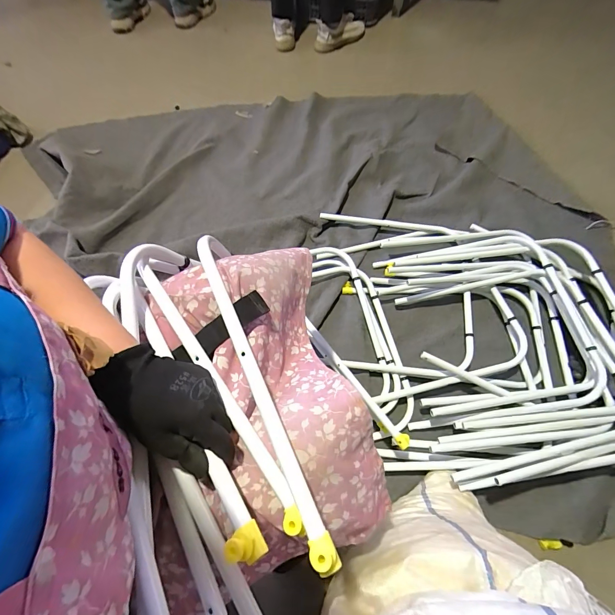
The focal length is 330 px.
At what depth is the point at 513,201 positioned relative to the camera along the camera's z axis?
1085mm

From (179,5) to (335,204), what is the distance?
1277mm

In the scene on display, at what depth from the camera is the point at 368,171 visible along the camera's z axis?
1.12 meters

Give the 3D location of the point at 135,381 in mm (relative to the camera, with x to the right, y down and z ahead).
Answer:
(-154, 66, 299)

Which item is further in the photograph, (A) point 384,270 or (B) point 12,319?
(A) point 384,270

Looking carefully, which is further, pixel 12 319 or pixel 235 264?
pixel 235 264

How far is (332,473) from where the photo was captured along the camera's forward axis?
1.142 feet

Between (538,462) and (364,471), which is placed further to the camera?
(538,462)

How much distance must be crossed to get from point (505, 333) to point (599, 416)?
258 mm

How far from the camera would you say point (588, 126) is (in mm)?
1281

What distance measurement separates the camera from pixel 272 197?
114.7 centimetres

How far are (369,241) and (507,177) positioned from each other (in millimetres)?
513

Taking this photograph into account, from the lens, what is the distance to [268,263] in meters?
0.45

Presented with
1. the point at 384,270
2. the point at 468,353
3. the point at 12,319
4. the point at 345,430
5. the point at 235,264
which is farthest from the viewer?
the point at 384,270

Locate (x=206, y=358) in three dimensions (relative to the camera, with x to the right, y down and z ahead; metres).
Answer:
(-0.115, 0.058, 0.382)

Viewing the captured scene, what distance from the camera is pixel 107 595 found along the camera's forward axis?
20.3cm

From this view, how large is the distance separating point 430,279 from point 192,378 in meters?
0.72

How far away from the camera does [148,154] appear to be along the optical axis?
4.044 ft

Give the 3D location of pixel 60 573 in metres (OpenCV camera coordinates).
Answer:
(-0.127, 0.137, 0.172)

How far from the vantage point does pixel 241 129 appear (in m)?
1.21

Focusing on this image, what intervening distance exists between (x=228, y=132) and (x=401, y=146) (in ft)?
2.04

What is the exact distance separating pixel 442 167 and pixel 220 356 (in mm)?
1080

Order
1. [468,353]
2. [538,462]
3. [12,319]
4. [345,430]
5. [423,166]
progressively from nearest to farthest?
[12,319]
[345,430]
[538,462]
[468,353]
[423,166]
